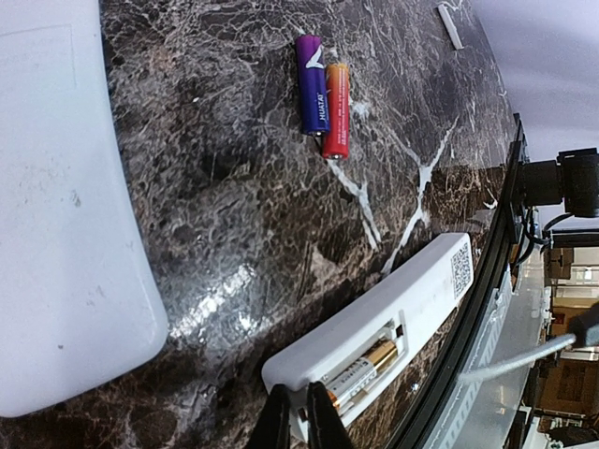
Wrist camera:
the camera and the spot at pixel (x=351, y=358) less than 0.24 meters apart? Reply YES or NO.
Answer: YES.
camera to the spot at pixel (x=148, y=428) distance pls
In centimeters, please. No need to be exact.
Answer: Approximately 8 centimeters.
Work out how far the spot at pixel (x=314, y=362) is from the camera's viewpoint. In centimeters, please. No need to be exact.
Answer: Approximately 10 centimeters.
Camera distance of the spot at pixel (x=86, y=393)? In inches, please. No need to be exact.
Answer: Approximately 3 inches.
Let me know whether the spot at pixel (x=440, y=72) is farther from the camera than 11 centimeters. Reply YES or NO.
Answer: YES.
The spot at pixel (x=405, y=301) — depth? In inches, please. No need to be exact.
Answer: Approximately 5 inches.
